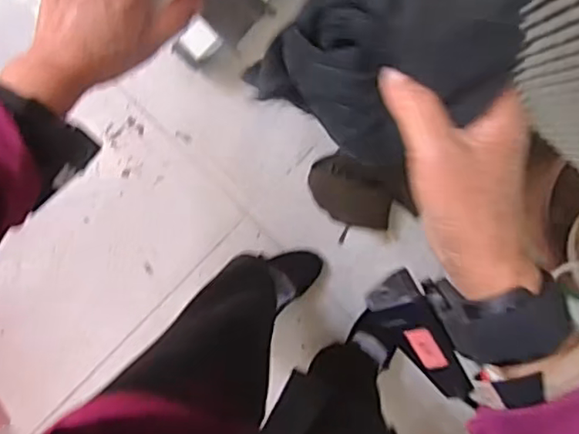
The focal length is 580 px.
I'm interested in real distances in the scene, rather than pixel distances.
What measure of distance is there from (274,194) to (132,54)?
2.598ft

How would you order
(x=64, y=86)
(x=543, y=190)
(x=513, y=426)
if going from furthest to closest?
(x=543, y=190), (x=64, y=86), (x=513, y=426)

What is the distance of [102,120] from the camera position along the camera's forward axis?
1.141 metres

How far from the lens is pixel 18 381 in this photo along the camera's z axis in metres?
1.212

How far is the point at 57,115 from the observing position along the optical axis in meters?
0.353

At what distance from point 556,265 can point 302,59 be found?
73.3 cm

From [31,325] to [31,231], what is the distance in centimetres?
19.7

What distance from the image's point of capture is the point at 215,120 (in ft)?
3.772

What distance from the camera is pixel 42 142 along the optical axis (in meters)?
0.351

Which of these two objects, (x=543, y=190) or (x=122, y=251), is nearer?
(x=543, y=190)

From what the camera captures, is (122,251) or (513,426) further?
(122,251)

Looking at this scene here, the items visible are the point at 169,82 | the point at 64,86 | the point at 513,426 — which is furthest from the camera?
the point at 169,82

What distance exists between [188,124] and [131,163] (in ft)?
0.468

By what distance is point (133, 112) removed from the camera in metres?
1.150

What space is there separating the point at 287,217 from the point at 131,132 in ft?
1.187

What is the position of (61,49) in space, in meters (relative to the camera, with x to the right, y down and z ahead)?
(-0.147, -0.107, 0.351)

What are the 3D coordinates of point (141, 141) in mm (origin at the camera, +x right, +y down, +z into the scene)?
(-304, -155, 1155)

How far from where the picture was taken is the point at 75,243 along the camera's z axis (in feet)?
3.904

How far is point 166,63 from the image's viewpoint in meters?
1.137

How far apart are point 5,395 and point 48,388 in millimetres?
105

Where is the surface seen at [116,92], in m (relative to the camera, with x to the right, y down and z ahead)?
(-0.355, -0.252, 1.135)

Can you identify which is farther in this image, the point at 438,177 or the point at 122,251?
the point at 122,251

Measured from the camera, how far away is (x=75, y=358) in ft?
3.932
